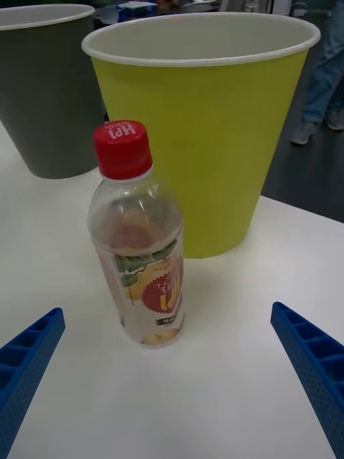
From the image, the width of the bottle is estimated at 6.3 cm.
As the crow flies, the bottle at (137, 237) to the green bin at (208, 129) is 11.0 cm.
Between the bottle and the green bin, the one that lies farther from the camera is the green bin.
